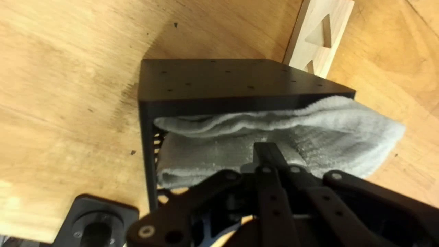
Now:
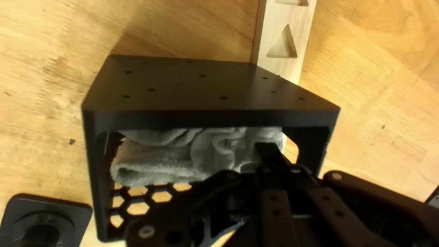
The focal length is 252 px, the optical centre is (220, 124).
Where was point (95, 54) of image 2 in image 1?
hidden
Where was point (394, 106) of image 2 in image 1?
[407, 137]
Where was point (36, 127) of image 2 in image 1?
[107, 139]
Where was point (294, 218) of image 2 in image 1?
on the gripper
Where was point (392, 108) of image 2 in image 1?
[405, 139]
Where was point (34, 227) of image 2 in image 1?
[92, 224]
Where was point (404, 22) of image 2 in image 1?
[419, 66]
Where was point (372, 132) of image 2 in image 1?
[386, 159]
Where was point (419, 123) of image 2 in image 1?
[429, 154]
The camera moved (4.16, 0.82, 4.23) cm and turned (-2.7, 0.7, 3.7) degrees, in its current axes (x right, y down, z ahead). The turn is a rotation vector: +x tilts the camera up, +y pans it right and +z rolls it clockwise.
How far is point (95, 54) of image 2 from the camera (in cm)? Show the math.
Match in image 1: hidden, so can't triangulate
Depth ≈ 21.5 cm
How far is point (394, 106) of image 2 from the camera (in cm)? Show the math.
Match in image 1: (407, 137)
Lens distortion: small
Without the rotation = (407, 137) rotated by (2.7, -0.7, -3.7) degrees = (402, 113)
Disparity in x = 402 - 394 = 8 px, too small to triangulate
Depth ≈ 35.0 cm
